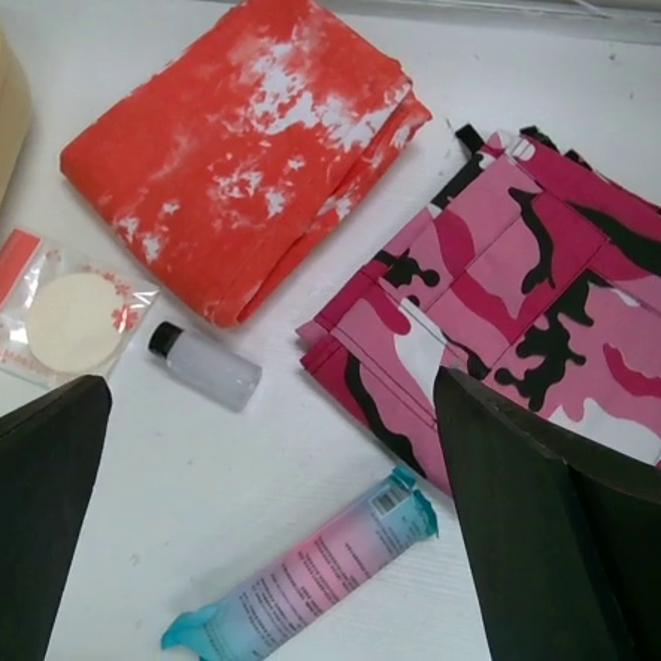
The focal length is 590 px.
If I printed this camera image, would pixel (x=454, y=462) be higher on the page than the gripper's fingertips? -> no
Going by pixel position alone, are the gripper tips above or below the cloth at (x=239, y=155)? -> below
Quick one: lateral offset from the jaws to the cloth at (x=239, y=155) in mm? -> left 37
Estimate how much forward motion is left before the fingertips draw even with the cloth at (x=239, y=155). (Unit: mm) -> 344
